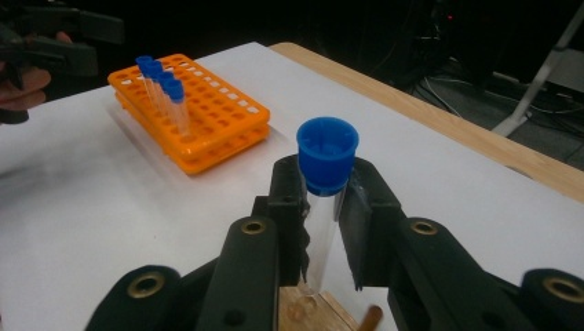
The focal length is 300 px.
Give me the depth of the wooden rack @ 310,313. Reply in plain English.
The camera depth at the wooden rack @ 310,313 is 16.1 centimetres.
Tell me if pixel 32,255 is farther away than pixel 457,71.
Nope.
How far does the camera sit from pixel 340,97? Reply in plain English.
Along the camera's viewing axis, pixel 340,97 is 49.6 centimetres out.
